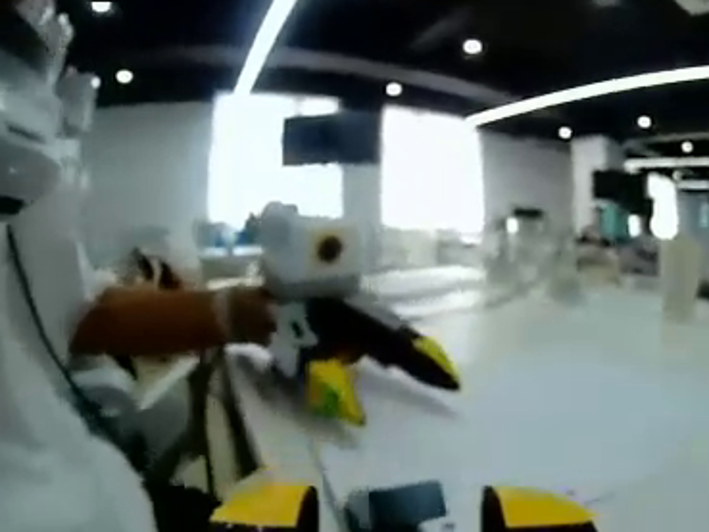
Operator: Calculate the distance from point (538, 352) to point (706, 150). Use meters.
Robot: 6.16 m
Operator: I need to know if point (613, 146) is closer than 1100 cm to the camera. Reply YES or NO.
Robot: YES
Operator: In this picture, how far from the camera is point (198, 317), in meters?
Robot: 0.40 m
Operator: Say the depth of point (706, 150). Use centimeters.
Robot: 399 cm
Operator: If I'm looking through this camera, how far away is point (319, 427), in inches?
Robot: 10 in
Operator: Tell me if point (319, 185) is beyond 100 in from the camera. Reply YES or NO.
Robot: YES
